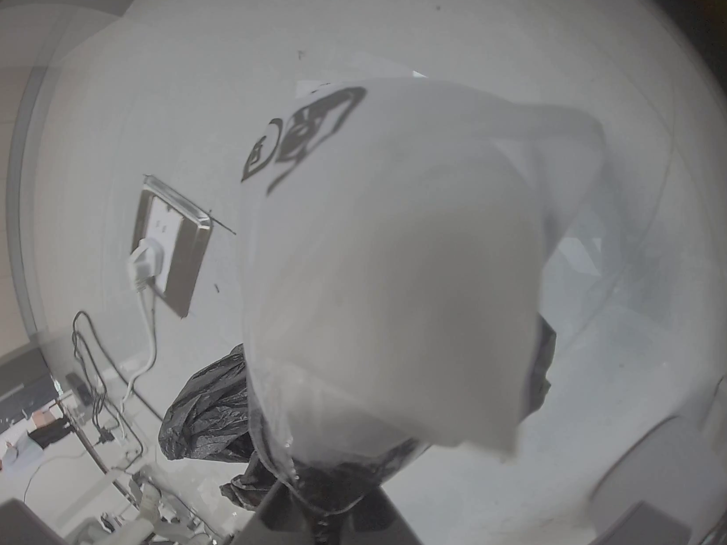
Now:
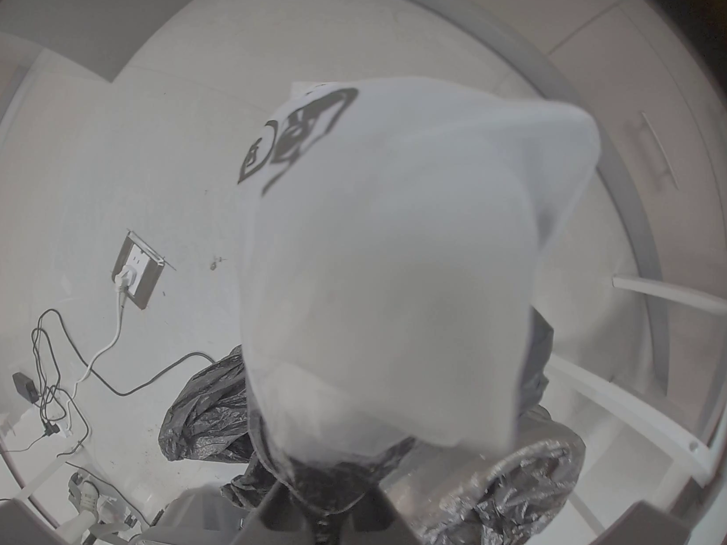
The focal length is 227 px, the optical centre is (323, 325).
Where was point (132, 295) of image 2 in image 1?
[162, 293]
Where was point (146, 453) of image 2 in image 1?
[210, 490]
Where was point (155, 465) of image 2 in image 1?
[222, 502]
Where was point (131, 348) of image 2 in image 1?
[175, 378]
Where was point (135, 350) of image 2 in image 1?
[180, 381]
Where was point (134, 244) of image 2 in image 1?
[158, 195]
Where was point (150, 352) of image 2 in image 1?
hidden
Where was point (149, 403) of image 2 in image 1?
hidden
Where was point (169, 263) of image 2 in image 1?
[224, 221]
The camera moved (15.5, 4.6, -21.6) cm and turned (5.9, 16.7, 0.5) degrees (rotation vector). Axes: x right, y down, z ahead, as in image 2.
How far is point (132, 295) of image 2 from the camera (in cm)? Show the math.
In image 1: (162, 293)
Lens distortion: too large to triangulate
Estimated depth ≈ 37.7 cm
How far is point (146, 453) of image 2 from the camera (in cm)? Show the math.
In image 1: (210, 490)
Lens distortion: too large to triangulate
Estimated depth ≈ 50.0 cm
